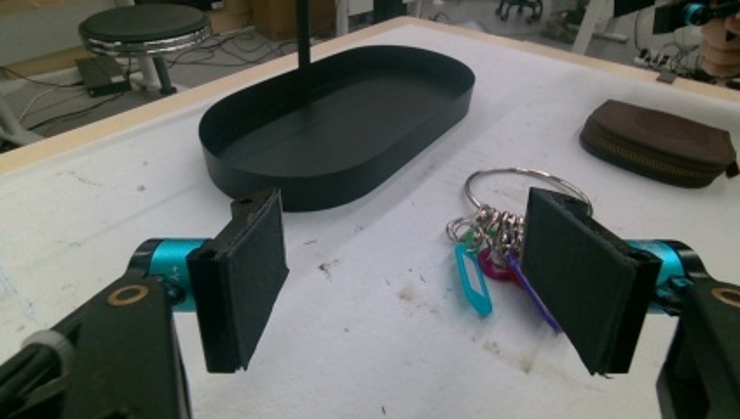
<question>Find the keys and give the pixel.</question>
<answer>(493, 236)</answer>
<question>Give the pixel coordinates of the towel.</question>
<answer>no towel visible</answer>
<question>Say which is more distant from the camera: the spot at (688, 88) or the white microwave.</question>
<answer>white microwave not found</answer>
<question>Now find how far the spot at (334, 205) is from the spot at (288, 334). Measure in mm. No need to be exact. Write numbers in words.</question>
<answer>one hundred millimetres</answer>
